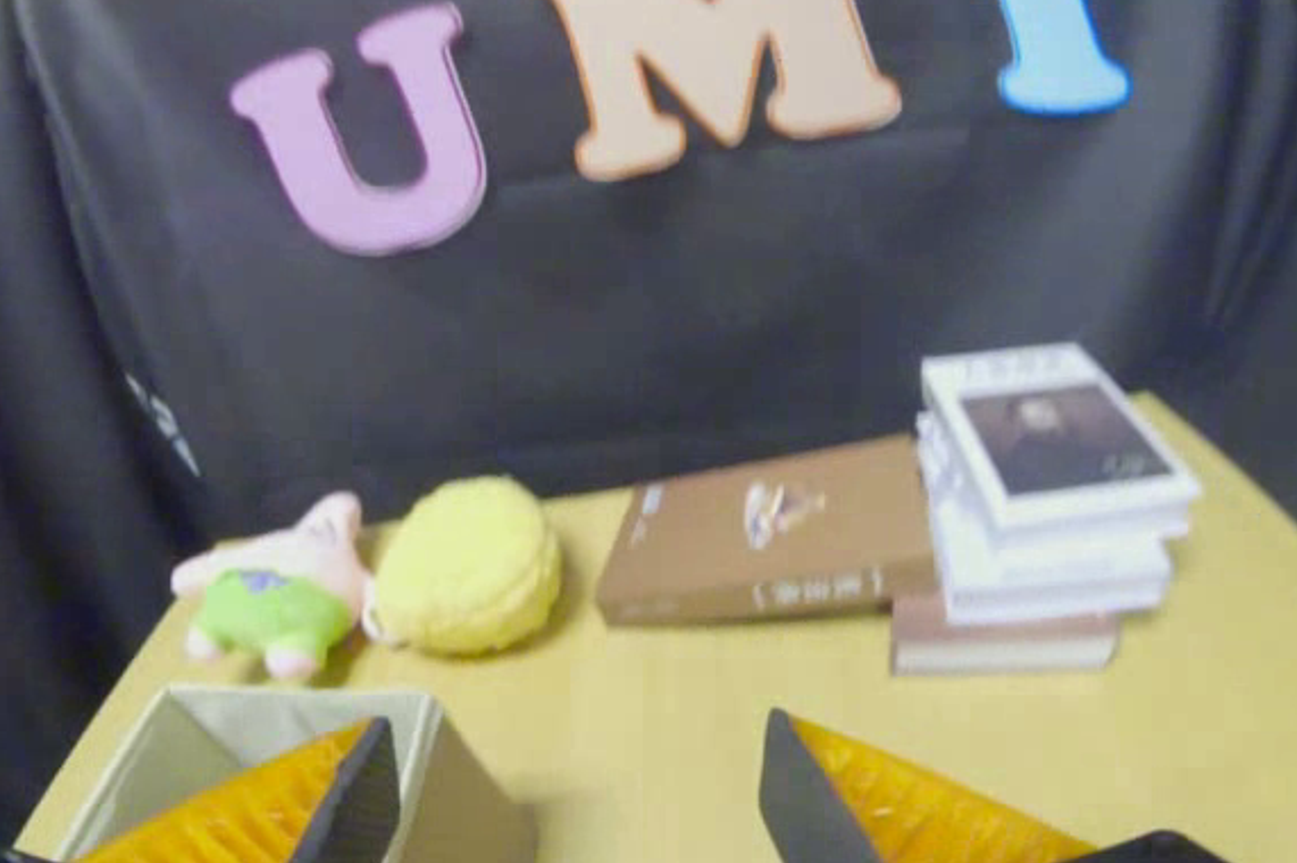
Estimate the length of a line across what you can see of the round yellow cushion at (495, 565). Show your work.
Real size ≈ 15.6 cm
Edge pixels: (378, 565), (562, 565)
Apparent size = 562 − 378 = 184 px
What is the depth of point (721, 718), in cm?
49.6
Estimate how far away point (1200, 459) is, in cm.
58.1
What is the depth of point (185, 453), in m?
1.06
